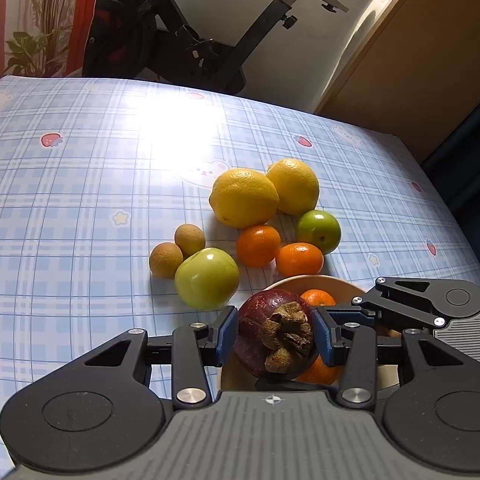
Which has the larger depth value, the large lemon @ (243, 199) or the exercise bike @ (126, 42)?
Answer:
The exercise bike is further away.
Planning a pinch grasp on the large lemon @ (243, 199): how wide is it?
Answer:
The large lemon @ (243, 199): about 5.5 cm.
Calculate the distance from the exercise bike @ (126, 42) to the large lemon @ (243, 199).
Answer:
~99.1 cm
